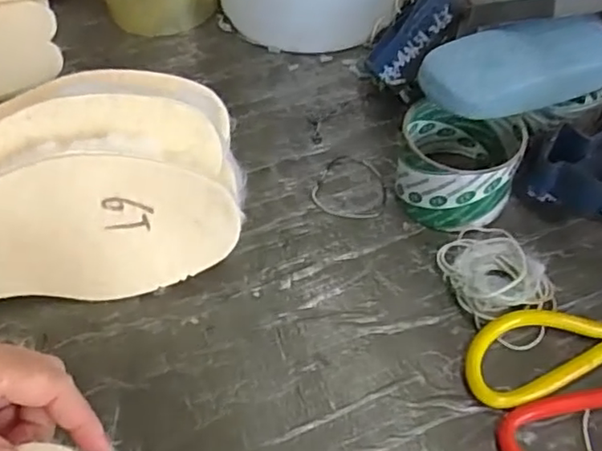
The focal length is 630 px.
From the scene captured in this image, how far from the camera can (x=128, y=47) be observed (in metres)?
0.58

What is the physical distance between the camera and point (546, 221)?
450 millimetres

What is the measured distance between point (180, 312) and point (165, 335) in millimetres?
18

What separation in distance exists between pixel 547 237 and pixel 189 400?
0.26 meters

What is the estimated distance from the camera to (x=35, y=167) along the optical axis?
373 mm

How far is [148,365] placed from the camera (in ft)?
1.26

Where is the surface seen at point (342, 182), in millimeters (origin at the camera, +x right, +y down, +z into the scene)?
(31, -32, 474)

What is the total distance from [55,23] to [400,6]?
1.050 feet

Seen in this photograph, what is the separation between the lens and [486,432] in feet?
1.16

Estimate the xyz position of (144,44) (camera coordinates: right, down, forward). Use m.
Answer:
(-0.145, -0.168, 0.582)

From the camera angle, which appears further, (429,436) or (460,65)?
(460,65)

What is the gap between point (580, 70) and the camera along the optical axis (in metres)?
0.41

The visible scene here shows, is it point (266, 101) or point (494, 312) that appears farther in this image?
point (266, 101)

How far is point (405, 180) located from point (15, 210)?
0.25m

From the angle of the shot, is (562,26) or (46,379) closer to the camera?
(46,379)

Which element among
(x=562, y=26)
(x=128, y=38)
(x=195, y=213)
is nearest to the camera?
(x=195, y=213)

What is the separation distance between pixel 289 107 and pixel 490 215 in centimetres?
18.9

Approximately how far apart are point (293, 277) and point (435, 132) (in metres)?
0.16

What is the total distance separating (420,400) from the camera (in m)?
0.37

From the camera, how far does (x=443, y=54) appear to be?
42.0 centimetres

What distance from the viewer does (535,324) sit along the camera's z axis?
387mm

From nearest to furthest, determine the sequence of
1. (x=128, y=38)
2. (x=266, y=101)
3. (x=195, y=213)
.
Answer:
(x=195, y=213)
(x=266, y=101)
(x=128, y=38)

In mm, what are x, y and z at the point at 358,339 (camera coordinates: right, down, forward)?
(36, 71, 393)
